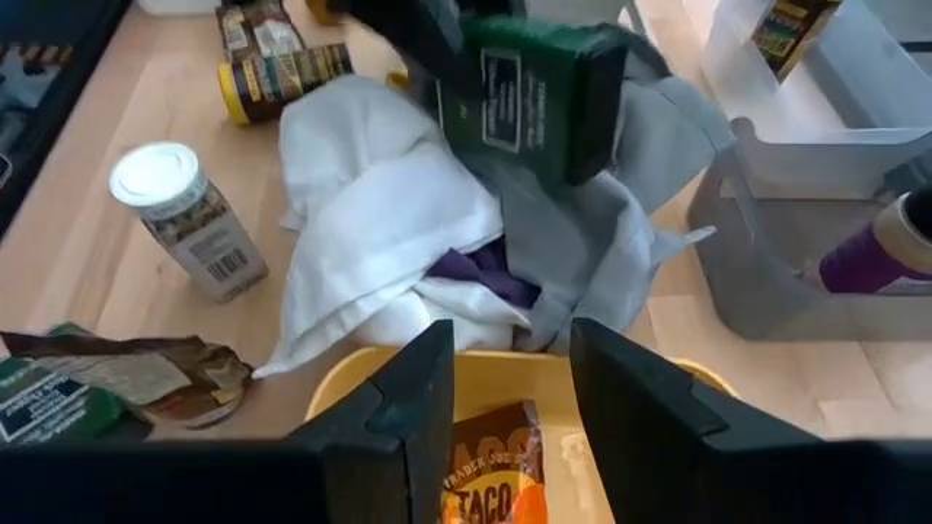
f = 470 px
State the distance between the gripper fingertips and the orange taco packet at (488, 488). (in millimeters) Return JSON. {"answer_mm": 175}
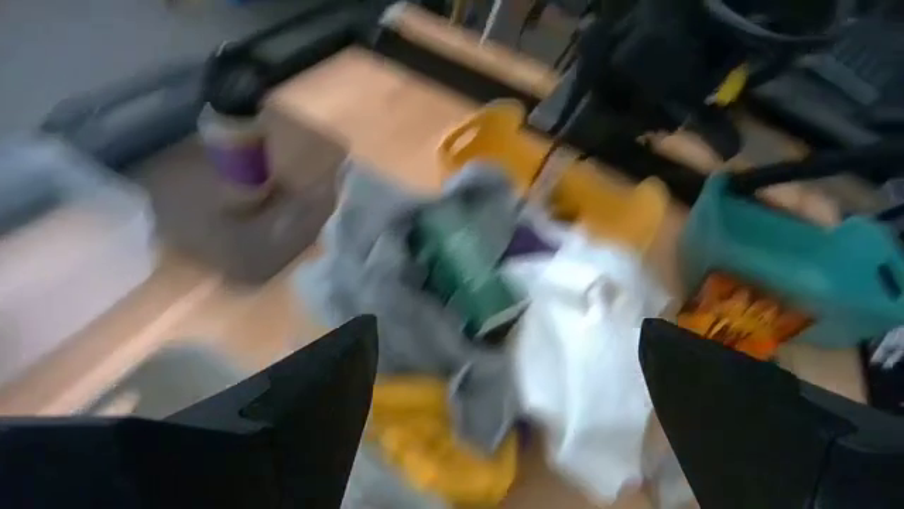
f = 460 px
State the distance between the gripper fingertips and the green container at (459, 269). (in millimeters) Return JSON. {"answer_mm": 143}
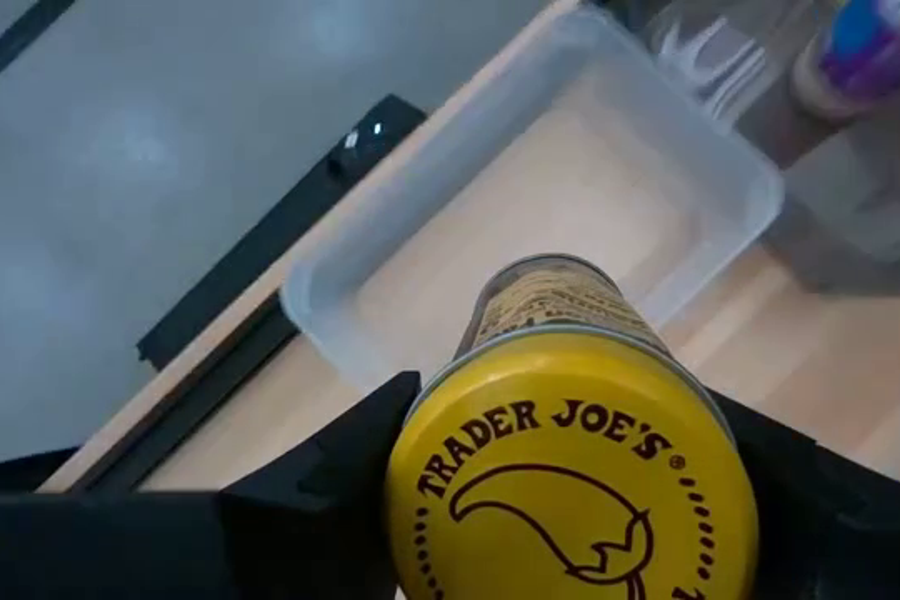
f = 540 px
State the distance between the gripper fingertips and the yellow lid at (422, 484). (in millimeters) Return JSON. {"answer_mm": 45}
